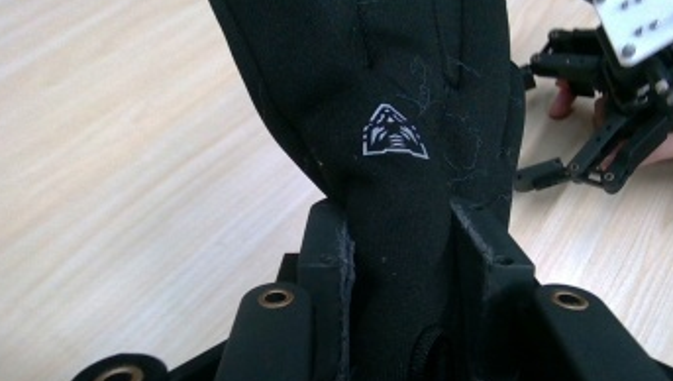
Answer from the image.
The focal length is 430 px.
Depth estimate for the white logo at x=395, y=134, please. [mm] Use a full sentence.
The distance from the camera to the white logo at x=395, y=134 is 93 mm.

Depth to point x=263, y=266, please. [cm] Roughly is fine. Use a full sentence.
The camera is separated from point x=263, y=266 by 27 cm.

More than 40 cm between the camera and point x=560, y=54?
no

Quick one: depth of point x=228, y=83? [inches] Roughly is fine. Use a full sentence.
From the lens, point x=228, y=83 is about 13 in away.

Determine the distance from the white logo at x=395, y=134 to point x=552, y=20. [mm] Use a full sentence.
In the real scene, the white logo at x=395, y=134 and point x=552, y=20 are separated by 414 mm, point to point.

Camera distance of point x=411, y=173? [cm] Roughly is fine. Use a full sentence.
In this image, the depth of point x=411, y=173 is roughly 9 cm.

